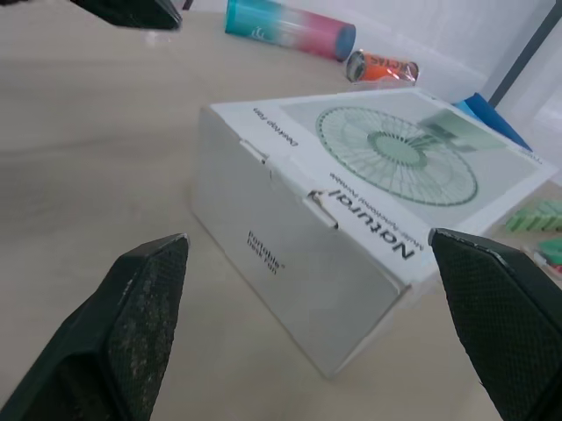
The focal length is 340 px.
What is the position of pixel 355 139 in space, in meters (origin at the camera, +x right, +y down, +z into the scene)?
(0.048, -0.046, 0.221)

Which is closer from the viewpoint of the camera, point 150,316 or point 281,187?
point 150,316

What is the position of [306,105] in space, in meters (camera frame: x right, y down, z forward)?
(0.018, -0.073, 0.241)

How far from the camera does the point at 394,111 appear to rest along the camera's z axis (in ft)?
0.93

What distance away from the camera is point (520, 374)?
63mm

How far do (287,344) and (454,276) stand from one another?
0.13m

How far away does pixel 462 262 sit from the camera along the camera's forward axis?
3.32 inches

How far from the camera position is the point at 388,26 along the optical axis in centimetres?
72.0

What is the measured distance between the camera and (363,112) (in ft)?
0.86

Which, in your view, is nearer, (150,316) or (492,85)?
(150,316)

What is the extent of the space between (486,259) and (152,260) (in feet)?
0.24

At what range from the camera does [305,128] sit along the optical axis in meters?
0.21

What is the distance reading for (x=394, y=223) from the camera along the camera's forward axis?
0.16 metres

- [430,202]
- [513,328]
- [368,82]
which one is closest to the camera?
[513,328]

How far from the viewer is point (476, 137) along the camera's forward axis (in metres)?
0.28

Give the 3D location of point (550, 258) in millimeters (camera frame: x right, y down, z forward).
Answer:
(251, 44, 317)

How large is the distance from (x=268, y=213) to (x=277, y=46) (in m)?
0.52

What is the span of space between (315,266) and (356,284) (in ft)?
0.08

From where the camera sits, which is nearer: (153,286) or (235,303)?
(153,286)

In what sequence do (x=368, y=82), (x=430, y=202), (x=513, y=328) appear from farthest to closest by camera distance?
(x=368, y=82) > (x=430, y=202) > (x=513, y=328)

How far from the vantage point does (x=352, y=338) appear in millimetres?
164

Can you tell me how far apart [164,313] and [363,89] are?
0.54 meters

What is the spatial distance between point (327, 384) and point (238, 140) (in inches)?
5.50
